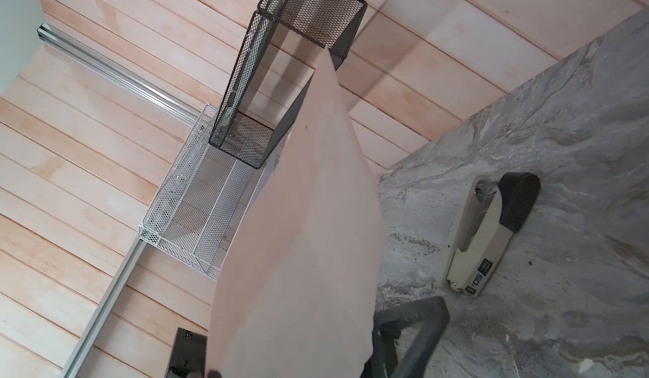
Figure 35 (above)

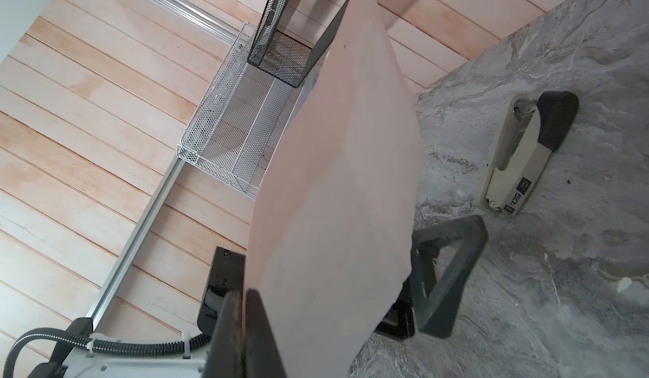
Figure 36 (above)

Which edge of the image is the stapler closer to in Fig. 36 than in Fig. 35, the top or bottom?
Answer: top
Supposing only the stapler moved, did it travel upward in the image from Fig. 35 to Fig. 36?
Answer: yes
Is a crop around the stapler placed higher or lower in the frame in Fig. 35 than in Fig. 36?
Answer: lower
